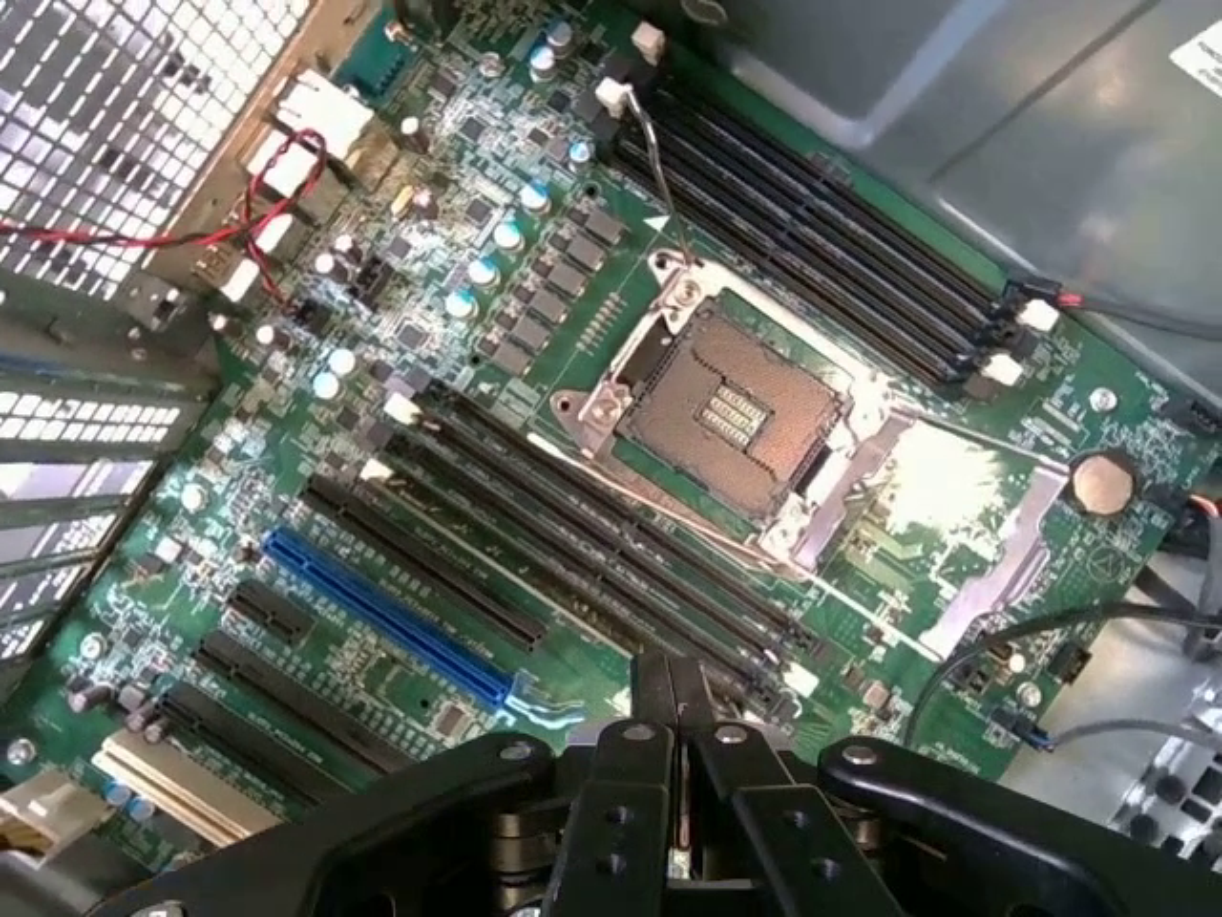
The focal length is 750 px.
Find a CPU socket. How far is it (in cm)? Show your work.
Location: (726, 411)
Opposite edges: (622, 344), (846, 494)
Size in the image = √((846 - 622)² + (494 - 344)²) = 270 px
True size ≈ 8.7 cm
Distance from the camera = focal length · true size / size in the image = 750 · 8.7 / 270 = 24.2 cm
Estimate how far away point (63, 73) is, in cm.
15.2
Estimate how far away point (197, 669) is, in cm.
24.5
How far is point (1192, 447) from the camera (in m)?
0.25
